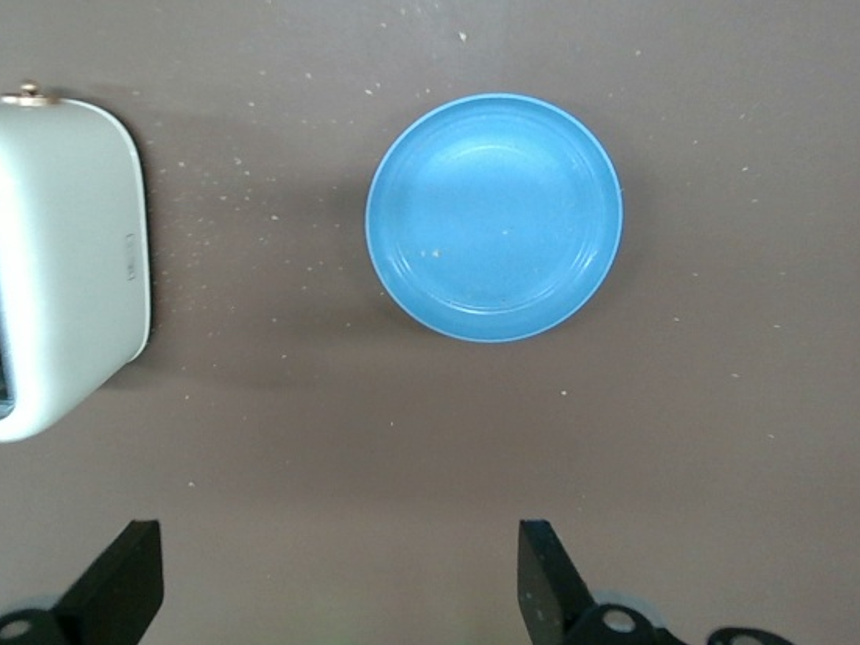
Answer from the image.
Give the two-axis move, ignoring depth, that centers the gripper on the blue plate at (494, 211). Measure in cm. No need to be exact. Leave out the unit. Positive means right and down.
10, -11
To point directly at the toaster at (13, 273), which way does the arm need to shift in the wrist camera view, upward or downward?
up
In which direction and by how much should the end effector translate sideways to align with the toaster at (13, 273) in cm? No need to be exact. Leave out the unit. Count right as positive.
-22
